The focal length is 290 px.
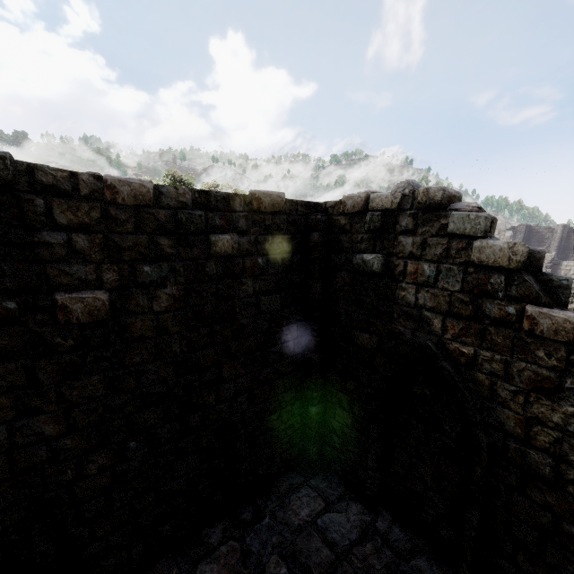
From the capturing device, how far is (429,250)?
5047mm

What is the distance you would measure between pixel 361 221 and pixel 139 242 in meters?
4.21

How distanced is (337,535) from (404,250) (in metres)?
5.97

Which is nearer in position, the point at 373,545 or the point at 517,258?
the point at 517,258

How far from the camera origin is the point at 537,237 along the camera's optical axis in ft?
140

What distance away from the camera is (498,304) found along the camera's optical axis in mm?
4359

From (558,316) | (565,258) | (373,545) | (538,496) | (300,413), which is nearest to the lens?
(558,316)

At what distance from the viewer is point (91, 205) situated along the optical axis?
3.82m

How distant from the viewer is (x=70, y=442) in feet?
13.7

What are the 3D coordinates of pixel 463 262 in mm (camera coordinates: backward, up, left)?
(-4660, 400, -2862)

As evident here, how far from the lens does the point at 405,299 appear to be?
543 centimetres

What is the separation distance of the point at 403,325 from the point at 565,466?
9.30 feet

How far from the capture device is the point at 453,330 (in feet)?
16.0

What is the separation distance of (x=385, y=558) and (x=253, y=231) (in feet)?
22.5

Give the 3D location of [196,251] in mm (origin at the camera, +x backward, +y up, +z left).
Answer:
(-4914, 607, 1543)

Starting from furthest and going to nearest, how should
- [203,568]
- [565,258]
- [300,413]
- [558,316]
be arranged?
[565,258], [300,413], [203,568], [558,316]

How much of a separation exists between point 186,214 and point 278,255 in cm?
220

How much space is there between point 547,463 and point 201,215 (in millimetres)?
6288

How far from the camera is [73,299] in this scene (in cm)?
381

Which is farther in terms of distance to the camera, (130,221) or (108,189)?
(130,221)

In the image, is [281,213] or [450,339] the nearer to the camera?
[450,339]

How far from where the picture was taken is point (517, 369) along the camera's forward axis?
4.23 meters

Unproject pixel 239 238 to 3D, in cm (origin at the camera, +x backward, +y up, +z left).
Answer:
(-543, 92, 91)
